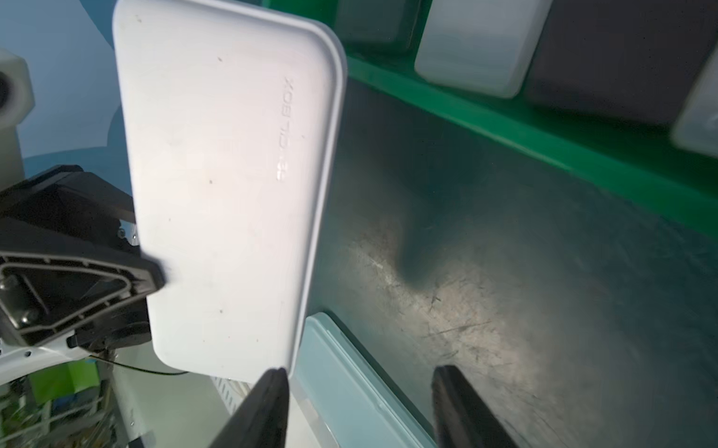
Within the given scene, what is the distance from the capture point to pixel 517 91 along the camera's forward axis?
0.19 metres

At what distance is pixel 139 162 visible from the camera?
13.8cm

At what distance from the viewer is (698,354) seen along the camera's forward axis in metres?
0.17

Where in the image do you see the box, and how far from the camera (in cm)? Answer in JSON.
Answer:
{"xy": [488, 118], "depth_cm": 15.8}

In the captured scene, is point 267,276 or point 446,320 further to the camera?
point 446,320

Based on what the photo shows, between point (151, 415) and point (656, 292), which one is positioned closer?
point (656, 292)

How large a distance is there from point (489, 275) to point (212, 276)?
0.18 metres

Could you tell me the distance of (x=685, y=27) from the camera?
0.457ft

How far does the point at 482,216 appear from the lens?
23.0cm

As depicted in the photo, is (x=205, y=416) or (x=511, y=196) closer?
(x=511, y=196)

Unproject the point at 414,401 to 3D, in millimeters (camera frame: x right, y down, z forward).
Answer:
(47, 140, 276)

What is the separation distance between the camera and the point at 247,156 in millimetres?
131

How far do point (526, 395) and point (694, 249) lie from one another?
0.12m

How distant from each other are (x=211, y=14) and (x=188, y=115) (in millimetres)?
37

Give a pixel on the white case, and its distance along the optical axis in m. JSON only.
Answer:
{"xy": [224, 177], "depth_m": 0.136}

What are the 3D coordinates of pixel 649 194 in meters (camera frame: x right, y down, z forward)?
(0.114, -0.011, 0.127)

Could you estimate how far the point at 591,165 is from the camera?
0.14 metres

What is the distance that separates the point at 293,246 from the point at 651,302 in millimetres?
195

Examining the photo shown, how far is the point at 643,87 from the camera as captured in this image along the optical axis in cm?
15.0
